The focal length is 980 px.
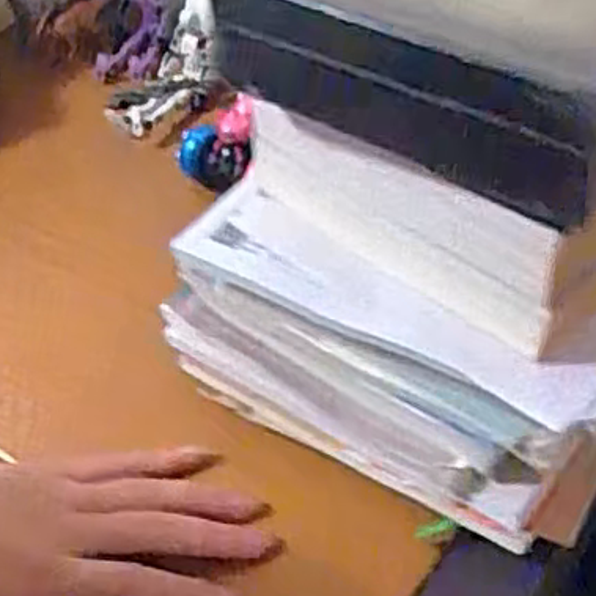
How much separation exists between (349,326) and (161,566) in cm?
13.6

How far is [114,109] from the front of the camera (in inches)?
27.27

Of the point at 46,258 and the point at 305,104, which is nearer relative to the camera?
the point at 305,104

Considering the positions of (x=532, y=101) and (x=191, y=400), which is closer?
(x=532, y=101)

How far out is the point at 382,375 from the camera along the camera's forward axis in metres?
0.430

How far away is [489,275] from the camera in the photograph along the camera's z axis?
0.374 m

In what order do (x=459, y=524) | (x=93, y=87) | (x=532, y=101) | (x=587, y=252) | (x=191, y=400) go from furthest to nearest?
1. (x=93, y=87)
2. (x=191, y=400)
3. (x=459, y=524)
4. (x=587, y=252)
5. (x=532, y=101)

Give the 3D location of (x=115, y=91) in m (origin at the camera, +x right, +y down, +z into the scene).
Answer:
(-0.133, -0.152, 0.741)

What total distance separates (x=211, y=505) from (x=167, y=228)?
0.841ft

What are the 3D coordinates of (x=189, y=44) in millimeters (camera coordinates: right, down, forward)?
(-76, -180, 710)

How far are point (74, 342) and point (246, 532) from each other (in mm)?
211

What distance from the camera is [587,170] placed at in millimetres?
312

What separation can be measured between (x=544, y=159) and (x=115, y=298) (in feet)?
1.218

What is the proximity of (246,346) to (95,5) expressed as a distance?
423 mm

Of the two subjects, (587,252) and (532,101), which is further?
(587,252)

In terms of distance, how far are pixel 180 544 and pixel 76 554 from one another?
0.146 feet

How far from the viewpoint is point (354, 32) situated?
34.4 cm

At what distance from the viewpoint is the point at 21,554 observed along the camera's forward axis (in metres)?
0.441

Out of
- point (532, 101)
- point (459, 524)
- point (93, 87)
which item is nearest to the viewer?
point (532, 101)

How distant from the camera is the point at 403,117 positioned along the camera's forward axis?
0.355 meters

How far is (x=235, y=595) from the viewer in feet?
1.439

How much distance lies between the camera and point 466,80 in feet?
1.059

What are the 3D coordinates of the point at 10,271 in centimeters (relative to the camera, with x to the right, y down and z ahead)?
(-18.1, -1.7, 64.4)
